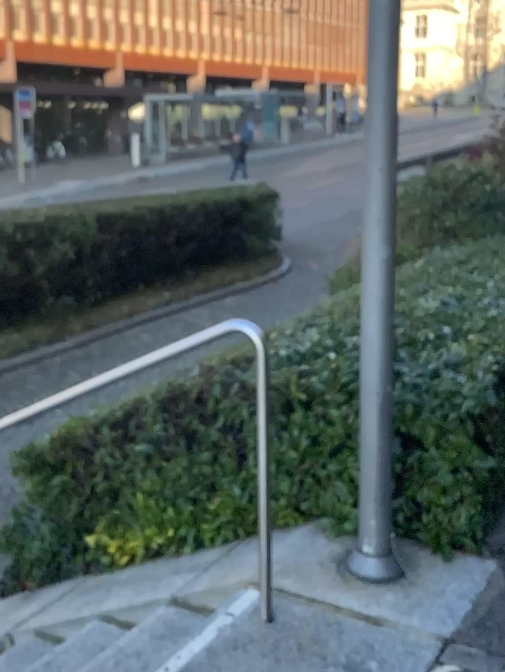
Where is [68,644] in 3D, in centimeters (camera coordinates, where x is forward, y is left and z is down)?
(358, 68, 113)

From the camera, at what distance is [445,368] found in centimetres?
407

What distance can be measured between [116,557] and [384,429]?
5.32ft

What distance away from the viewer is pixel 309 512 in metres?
3.89

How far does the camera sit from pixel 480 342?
4.28 m

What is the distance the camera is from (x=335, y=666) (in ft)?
9.58

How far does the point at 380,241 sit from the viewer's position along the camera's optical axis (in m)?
3.32

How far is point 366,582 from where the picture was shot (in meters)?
3.43

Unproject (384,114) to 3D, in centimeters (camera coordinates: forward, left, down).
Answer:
(318, -45, -75)

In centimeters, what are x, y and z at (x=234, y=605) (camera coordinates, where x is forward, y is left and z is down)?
(319, 6, 88)

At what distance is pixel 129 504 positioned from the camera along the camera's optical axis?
14.4ft

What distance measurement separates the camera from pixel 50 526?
4.73 metres

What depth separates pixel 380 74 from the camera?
3.16 m
